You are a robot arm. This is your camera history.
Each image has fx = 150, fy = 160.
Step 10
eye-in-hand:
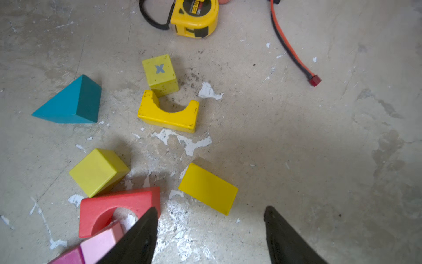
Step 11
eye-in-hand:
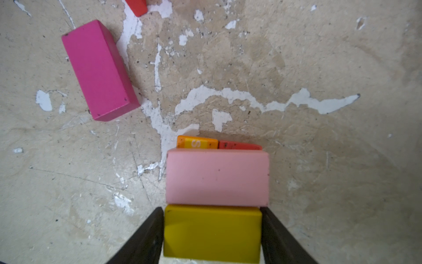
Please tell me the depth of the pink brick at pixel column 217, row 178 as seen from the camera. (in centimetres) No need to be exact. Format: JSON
{"value_cm": 9}

